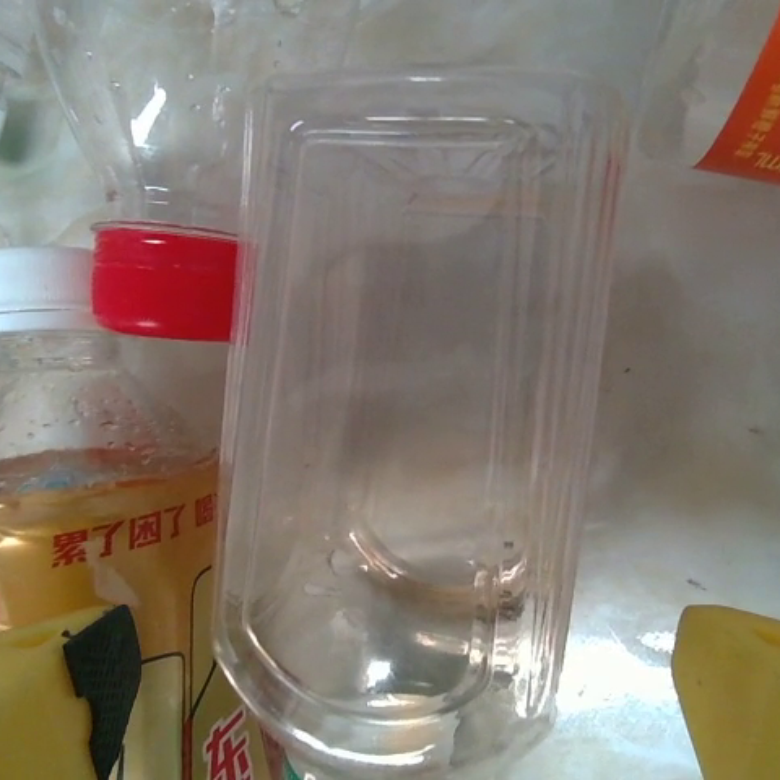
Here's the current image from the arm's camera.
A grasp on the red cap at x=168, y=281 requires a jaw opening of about 2.0 cm.
